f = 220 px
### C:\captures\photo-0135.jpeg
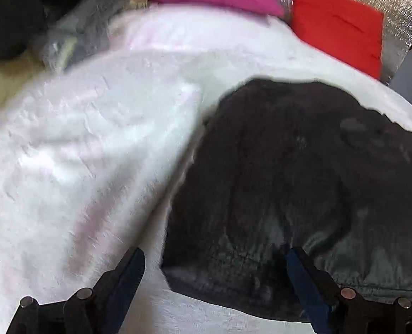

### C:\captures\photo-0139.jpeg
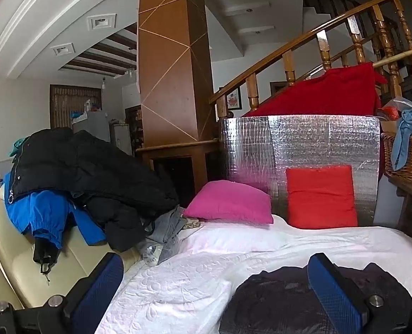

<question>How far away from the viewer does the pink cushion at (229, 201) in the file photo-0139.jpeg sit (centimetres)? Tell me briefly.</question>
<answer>About 93.9 centimeters from the camera.</answer>
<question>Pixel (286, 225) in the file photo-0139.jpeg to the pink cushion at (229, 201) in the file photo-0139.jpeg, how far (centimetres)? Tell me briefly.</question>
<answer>About 29.5 centimeters.</answer>
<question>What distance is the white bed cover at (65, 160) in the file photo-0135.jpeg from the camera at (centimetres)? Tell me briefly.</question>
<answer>Around 21.2 centimeters.</answer>
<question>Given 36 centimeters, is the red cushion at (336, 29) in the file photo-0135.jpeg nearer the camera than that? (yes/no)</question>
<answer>no</answer>
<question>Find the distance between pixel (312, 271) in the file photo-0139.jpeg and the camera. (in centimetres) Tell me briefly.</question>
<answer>Maybe 9.8 centimeters.</answer>
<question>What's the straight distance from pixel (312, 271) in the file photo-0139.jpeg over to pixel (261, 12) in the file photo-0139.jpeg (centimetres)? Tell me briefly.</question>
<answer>Looks like 378.5 centimeters.</answer>
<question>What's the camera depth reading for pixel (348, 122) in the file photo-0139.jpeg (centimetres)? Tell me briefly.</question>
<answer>It's roughly 103.3 centimeters from the lens.</answer>
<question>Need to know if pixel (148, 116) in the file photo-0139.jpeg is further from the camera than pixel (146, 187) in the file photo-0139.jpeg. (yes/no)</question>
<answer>yes</answer>
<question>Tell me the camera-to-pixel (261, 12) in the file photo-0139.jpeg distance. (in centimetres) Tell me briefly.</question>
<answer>I'd estimate 276.4 centimeters.</answer>
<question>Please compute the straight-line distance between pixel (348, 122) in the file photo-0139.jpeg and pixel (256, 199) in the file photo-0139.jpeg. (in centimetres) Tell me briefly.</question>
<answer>That's roughly 71.5 centimeters.</answer>
